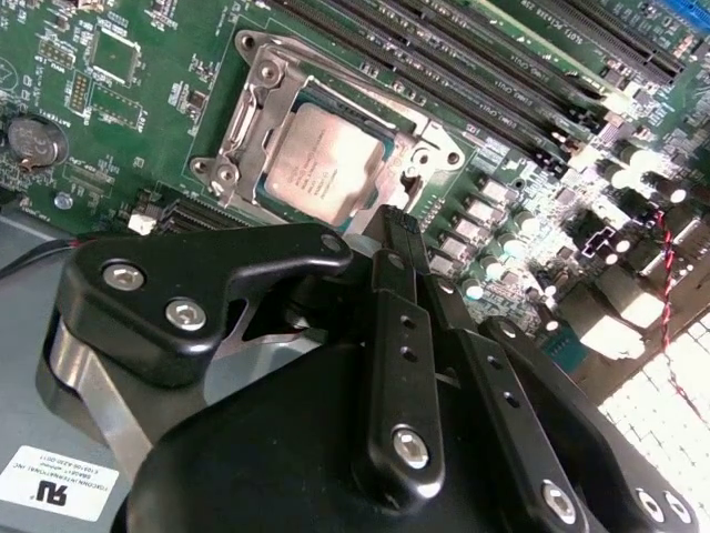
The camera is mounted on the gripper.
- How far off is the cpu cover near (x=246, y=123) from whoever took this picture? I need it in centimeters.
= 17.6
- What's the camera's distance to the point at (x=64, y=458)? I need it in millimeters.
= 137
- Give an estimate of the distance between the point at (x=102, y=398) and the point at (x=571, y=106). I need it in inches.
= 7.1
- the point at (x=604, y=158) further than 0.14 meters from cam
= yes
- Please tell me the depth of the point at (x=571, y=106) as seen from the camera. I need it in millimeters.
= 170
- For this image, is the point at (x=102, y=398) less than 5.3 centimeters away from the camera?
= no
